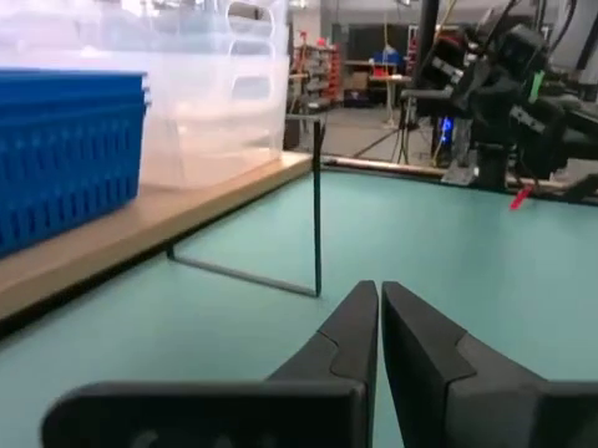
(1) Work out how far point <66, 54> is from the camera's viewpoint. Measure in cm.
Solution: 27.4 centimeters
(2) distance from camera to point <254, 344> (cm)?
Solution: 35.2 centimeters
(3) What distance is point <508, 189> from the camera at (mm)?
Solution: 674 millimeters
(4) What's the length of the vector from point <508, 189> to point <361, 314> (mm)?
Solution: 695 millimeters
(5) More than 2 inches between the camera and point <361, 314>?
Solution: yes
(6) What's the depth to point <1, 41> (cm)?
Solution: 29.2 centimeters
